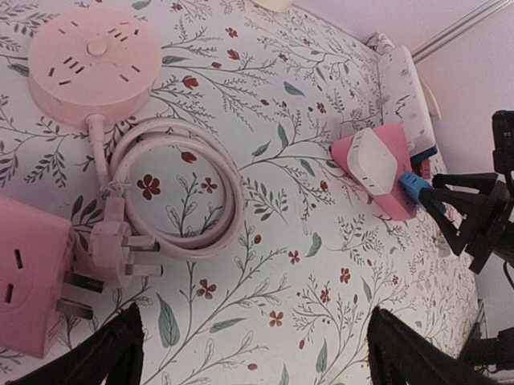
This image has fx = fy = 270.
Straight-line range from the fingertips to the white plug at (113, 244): 7.9 centimeters.
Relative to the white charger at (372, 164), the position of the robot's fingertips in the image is lower.
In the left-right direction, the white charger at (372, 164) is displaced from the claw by 12.5 centimeters right.
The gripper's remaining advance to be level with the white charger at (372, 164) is 19.9 centimeters.
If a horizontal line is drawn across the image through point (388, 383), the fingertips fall above it.
